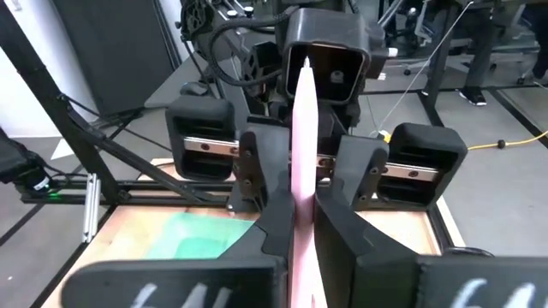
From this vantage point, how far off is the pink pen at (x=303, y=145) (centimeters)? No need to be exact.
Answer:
roughly 11 cm
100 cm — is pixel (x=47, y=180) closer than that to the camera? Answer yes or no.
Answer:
yes
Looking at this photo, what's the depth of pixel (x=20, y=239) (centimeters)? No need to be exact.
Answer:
roughly 180 cm
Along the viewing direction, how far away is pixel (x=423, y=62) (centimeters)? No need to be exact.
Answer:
roughly 330 cm
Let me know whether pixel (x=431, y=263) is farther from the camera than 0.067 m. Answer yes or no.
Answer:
no
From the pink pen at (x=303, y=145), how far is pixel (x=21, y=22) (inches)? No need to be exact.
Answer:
roughly 129 in
